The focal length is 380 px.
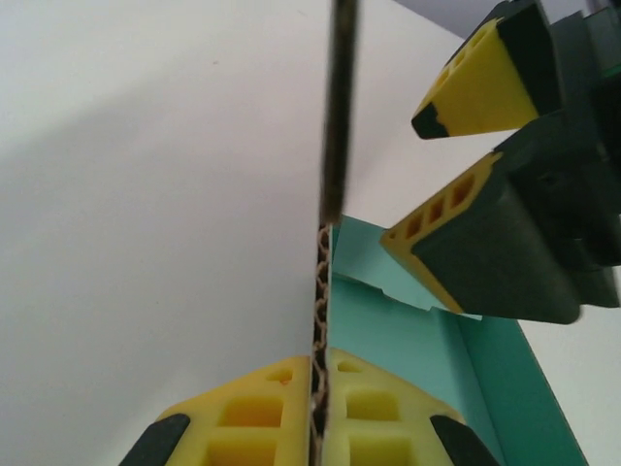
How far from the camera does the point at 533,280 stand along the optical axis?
0.11m

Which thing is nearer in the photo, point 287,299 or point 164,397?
point 164,397

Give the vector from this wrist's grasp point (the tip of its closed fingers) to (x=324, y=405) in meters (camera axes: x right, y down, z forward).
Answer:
(0.001, -0.004, -0.026)

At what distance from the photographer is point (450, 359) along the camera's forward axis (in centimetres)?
24.3

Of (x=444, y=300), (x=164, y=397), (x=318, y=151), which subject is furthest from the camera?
(x=318, y=151)

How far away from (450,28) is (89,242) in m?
0.57

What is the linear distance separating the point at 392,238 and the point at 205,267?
13.7 cm

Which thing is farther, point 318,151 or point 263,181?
point 318,151

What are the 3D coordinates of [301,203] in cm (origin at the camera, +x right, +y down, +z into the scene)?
(-0.4, -2.3, 29.0)

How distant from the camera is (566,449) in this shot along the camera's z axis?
18.1 cm

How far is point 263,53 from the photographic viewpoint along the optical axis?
388 mm

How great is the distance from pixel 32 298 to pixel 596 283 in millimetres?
255

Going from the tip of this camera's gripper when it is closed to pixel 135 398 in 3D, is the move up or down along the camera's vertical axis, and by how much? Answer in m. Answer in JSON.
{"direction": "down", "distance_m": 0.049}

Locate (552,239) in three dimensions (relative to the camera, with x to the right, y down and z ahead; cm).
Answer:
(7.0, 0.2, 10.8)

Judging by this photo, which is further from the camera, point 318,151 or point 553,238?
point 318,151

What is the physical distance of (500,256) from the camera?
113mm

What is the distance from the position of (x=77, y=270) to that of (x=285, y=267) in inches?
4.92

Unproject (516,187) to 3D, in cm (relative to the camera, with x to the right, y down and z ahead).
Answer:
(5.7, -1.2, 10.3)

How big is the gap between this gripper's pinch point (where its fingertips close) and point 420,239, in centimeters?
6.0

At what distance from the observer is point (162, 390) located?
0.20 metres

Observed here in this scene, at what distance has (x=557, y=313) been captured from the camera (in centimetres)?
12.0

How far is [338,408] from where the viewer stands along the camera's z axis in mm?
68

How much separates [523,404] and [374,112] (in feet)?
0.92

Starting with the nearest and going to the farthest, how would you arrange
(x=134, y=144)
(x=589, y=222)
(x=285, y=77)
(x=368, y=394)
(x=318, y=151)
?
1. (x=368, y=394)
2. (x=589, y=222)
3. (x=134, y=144)
4. (x=318, y=151)
5. (x=285, y=77)

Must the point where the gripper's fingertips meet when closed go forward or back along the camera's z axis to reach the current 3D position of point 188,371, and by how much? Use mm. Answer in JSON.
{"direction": "forward", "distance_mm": 112}

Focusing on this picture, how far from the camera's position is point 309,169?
0.31m

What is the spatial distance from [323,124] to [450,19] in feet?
1.18
